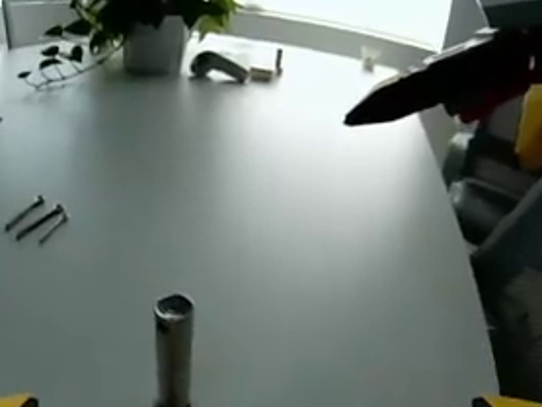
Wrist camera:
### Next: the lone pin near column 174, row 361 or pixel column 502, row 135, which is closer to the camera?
The nearer one is the lone pin near column 174, row 361.

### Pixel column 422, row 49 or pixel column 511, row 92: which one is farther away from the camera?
Pixel column 422, row 49 is the farther one.

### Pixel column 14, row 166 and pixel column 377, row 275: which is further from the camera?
Pixel column 14, row 166 is deeper.

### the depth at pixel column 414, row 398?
I'd estimate 18.9cm.

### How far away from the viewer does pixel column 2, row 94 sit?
56.7cm.

